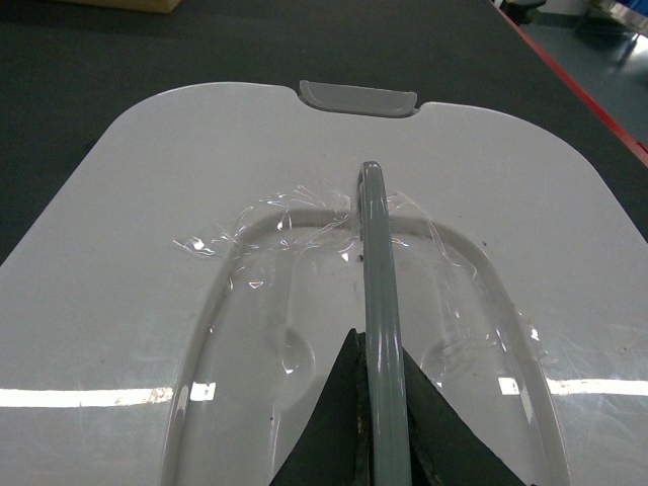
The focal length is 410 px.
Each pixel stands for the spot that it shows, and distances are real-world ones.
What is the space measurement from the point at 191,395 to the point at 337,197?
0.089 meters

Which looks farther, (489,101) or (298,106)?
(489,101)

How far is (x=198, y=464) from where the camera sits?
0.096 meters

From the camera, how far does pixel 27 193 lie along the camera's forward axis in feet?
1.351

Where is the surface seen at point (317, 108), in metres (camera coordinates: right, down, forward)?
(-0.007, -0.071, 0.201)

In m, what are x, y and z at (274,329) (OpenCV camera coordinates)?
(-0.017, 0.023, 0.123)

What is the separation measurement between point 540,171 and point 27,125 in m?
0.578

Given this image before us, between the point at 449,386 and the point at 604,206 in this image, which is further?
the point at 604,206

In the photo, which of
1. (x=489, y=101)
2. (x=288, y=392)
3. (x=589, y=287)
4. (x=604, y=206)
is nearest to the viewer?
(x=288, y=392)

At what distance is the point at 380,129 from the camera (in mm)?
194

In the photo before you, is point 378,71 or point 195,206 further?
point 378,71

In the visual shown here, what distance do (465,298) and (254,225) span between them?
0.255 feet

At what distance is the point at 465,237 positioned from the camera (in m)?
0.154

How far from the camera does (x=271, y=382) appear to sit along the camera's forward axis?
4.37 inches

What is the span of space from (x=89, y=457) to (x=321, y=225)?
9.7 cm

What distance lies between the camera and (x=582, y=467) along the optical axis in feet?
0.332

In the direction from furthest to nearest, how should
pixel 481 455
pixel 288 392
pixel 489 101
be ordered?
1. pixel 489 101
2. pixel 288 392
3. pixel 481 455

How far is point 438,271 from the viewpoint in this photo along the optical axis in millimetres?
144

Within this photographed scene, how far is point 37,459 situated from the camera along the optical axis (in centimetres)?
9.0

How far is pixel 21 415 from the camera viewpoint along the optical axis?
96mm

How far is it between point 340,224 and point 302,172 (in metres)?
0.032

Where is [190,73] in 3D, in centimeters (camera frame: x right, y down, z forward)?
(-22.0, -28.1, 63.8)

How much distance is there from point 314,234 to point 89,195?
8.3cm
